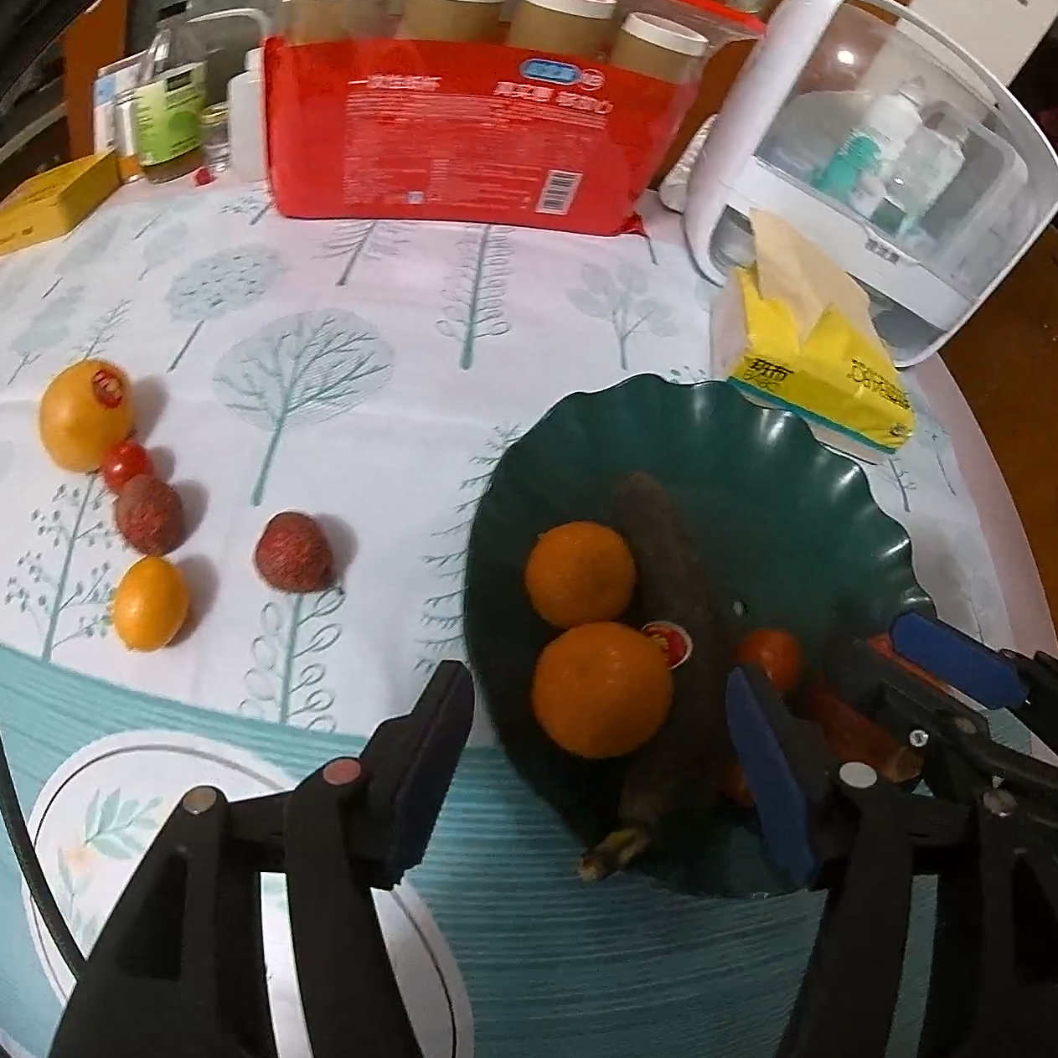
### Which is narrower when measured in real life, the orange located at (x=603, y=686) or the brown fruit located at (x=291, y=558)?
The brown fruit.

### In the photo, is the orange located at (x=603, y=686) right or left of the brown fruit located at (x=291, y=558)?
Right.

